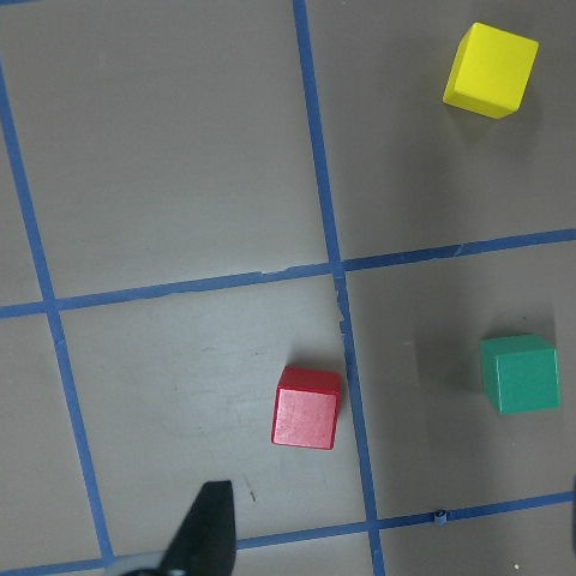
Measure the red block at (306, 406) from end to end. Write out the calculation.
Real span ≈ 6.4 cm
Edge pixels: (301, 447), (312, 370)
Span in the image = sqrt((312 - 301)^2 + (447 - 370)^2) = 78 px
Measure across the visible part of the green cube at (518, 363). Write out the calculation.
Real span ≈ 6.0 cm
Edge pixels: (516, 337), (524, 411)
Span in the image = sqrt((524 - 516)^2 + (411 - 337)^2) = 74 px
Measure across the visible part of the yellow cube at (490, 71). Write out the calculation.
Real span ≈ 5.4 cm
Edge pixels: (454, 60), (526, 83)
Span in the image = sqrt((526 - 454)^2 + (83 - 60)^2) = 76 px
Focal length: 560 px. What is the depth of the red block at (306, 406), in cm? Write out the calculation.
Depth = focal length * real span / span in the image = 560 * 6.4 / 78 = 45.9 cm
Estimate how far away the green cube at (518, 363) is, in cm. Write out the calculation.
Depth = focal length * real span / span in the image = 560 * 6.0 / 74 = 45.4 cm
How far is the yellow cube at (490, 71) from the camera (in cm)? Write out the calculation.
Depth = focal length * real span / span in the image = 560 * 5.4 / 76 = 39.8 cm
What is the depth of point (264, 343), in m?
0.47
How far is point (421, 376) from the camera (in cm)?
48.2
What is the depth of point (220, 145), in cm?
44.3
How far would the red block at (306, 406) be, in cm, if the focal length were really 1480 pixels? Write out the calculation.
Depth = focal length * real span / span in the image = 1480 * 6.4 / 78 = 121.4 cm
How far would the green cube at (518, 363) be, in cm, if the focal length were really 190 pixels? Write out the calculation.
Depth = focal length * real span / span in the image = 190 * 6.0 / 74 = 15.4 cm
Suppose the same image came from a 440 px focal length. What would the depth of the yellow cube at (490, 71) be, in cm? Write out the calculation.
Depth = focal length * real span / span in the image = 440 * 5.4 / 76 = 31.3 cm
